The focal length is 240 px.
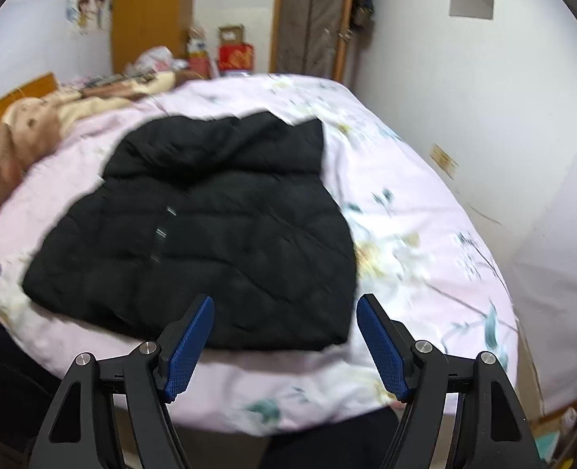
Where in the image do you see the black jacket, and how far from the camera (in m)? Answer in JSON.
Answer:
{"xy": [206, 235], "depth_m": 0.294}

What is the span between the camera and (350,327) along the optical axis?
0.668 feet

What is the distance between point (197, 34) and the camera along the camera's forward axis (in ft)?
6.016

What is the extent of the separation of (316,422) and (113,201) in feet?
1.427

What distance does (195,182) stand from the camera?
387mm

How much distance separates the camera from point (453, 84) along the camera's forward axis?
2.986ft

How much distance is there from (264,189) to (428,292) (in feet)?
0.902

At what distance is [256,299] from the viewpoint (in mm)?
236

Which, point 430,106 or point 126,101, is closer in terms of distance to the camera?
point 126,101

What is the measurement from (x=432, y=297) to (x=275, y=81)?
4.040ft

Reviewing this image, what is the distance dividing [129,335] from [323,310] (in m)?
0.214

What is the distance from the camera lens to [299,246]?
0.934 ft

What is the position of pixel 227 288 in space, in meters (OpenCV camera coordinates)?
(-0.064, 0.057, 0.246)

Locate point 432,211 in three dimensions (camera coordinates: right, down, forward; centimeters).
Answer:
(24.2, -3.8, 35.7)

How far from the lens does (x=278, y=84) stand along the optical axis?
3.456 feet

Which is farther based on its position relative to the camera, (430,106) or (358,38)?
(358,38)

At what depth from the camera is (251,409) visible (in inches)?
7.44

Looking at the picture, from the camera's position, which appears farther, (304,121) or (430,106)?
(430,106)
